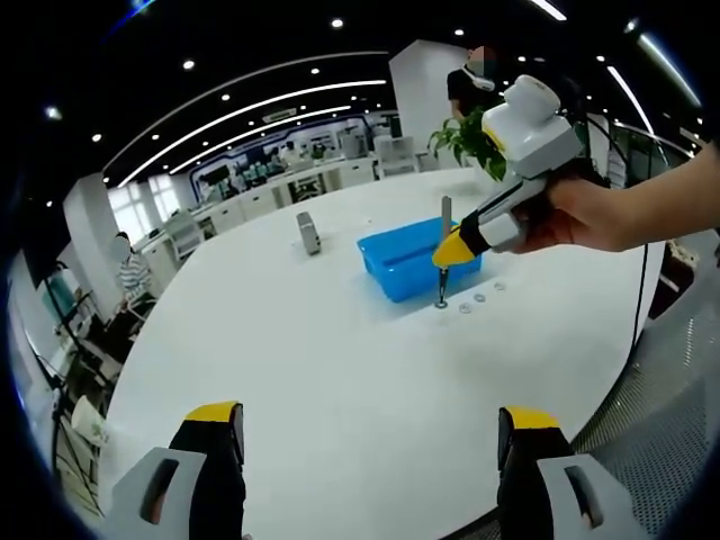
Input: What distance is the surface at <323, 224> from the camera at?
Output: 648 mm
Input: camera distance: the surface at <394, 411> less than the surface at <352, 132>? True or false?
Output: true
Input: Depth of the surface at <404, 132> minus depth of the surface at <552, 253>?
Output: 2859 mm
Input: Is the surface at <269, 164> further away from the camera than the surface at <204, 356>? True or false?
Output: true
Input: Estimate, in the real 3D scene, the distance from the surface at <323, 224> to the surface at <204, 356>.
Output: 478 mm
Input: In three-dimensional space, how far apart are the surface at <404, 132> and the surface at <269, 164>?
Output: 3104 mm
